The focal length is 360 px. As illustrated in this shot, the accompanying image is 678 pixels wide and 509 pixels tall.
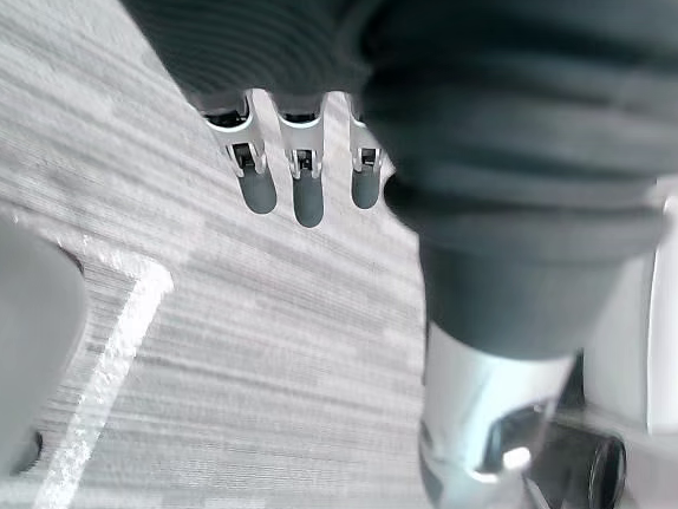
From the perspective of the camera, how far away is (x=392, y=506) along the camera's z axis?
0.80m

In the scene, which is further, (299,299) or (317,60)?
(299,299)

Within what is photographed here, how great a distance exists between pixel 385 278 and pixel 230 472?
0.45 m

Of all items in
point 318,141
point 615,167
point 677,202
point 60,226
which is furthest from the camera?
point 677,202

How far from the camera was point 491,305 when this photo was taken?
0.06 meters

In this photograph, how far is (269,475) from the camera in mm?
619

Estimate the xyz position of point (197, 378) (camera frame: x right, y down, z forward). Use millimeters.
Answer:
(-217, 190, 545)

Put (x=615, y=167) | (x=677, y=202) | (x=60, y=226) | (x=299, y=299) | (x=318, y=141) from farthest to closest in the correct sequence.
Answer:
(x=677, y=202), (x=299, y=299), (x=60, y=226), (x=318, y=141), (x=615, y=167)

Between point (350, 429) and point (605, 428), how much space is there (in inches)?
27.53

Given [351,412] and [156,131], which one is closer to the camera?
[156,131]

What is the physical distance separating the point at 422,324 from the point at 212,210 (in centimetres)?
53.7

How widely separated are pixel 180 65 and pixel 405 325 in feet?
2.54

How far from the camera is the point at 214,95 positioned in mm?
88

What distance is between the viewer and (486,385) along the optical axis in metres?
0.07

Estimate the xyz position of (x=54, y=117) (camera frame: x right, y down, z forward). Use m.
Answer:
(-0.348, -0.168, 0.443)

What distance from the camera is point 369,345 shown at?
2.429ft

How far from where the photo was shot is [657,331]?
82.3 cm

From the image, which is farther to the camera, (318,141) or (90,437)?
(90,437)

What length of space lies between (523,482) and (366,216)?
39.56 inches

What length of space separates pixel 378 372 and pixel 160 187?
21.53 inches

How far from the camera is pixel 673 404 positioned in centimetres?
80.1

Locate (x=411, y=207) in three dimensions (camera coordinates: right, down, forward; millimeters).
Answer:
(13, -9, 65)

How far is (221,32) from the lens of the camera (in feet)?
0.22
